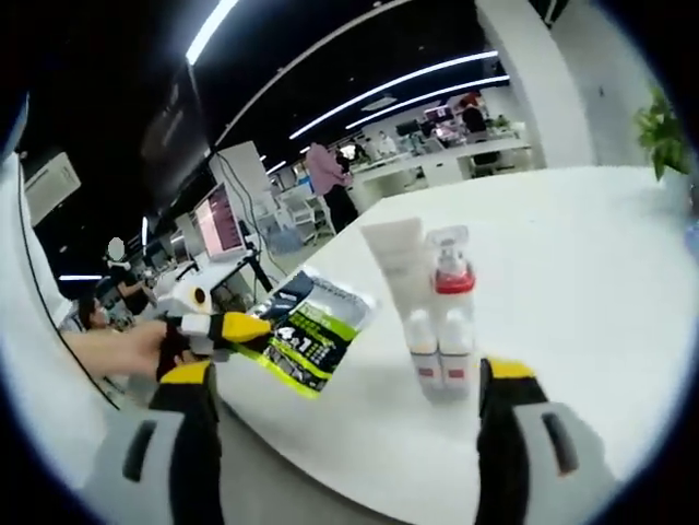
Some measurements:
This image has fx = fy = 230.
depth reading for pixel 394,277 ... 21.4 centimetres
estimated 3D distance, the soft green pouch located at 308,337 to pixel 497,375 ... 17.2 centimetres
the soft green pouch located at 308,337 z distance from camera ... 20.8 centimetres
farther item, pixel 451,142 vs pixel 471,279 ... pixel 451,142
